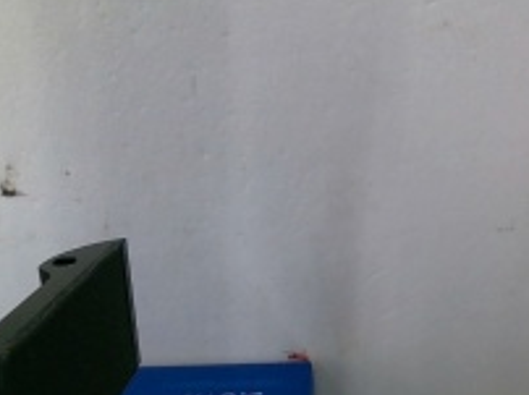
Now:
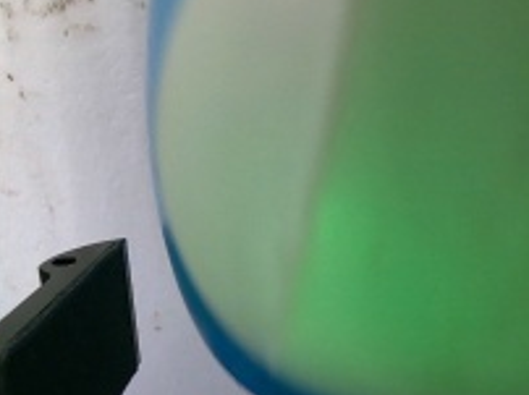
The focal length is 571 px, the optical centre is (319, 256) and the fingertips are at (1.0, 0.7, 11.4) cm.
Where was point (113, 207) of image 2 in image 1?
[57, 87]
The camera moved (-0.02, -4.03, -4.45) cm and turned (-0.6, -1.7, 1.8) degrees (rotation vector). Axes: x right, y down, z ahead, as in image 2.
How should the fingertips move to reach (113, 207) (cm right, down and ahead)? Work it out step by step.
Same point in image 1: (57, 87)
Lens distortion: small
Without the rotation = (57, 87) rotated by (0.6, 1.7, -1.8) degrees = (71, 91)
Shift in y = 91 - 207 = -116 px
Pixels from centre = 91 - 256 = -165 px
Depth = (focal length · move down - pixels from centre · move ahead) / shift = (571 · (-4.03) - (-165) · (-4.45)) / (-116) = (-2301.13 - 734.25) / (-116) = -3035.38 / (-116) = 26.2 cm
Right of the camera = (x - centre x) · depth / focal length = (113 - 319) · 26.2 / 571 = -9.5 cm
Down from the camera = (y - centre y) · depth / focal length = (207 - 256) · 26.2 / 571 = -2.2 cm
Offset = (right, down, depth) - fingertips = (-9.5, -2.2, 26.2) - (1.0, 0.7, 11.4) = (-10.5, -2.9, 14.8) cm
Would the fingertips close on that exact spot? no
